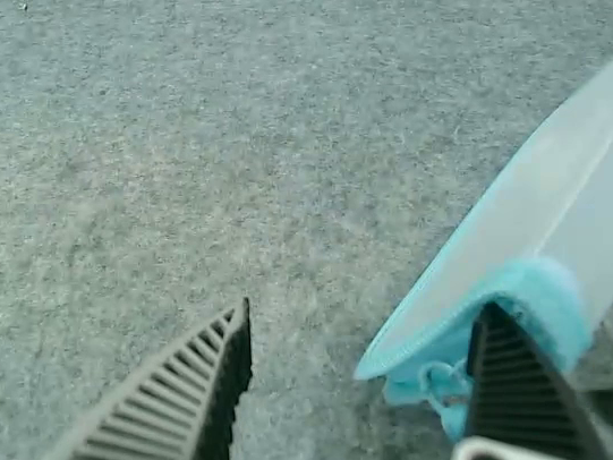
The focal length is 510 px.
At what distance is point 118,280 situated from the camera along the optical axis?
25.0 centimetres

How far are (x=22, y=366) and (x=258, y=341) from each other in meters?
0.105

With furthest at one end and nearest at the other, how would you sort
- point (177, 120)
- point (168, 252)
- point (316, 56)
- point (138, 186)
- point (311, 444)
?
point (316, 56), point (177, 120), point (138, 186), point (168, 252), point (311, 444)

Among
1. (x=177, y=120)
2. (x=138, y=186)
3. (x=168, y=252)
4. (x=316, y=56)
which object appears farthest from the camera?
(x=316, y=56)

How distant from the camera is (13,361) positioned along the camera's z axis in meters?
0.229

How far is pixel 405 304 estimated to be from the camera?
0.756ft

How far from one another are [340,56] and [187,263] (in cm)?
17.3

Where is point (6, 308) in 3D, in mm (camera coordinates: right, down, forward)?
(-142, 37, 243)

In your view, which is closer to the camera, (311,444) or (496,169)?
(311,444)

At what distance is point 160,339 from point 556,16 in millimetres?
329

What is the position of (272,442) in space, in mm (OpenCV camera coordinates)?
(-14, 86, 209)

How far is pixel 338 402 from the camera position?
216 millimetres

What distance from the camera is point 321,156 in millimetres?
289

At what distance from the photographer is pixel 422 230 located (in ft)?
0.856

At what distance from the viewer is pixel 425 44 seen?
1.109 feet

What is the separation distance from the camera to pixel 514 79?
319mm

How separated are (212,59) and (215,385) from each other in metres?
0.281

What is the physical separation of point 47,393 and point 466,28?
1.067 feet

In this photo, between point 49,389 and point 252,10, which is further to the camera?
point 252,10

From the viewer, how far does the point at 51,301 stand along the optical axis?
0.245 m

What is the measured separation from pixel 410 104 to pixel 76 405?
0.238 m

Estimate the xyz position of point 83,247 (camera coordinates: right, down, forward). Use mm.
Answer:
(-113, 9, 260)
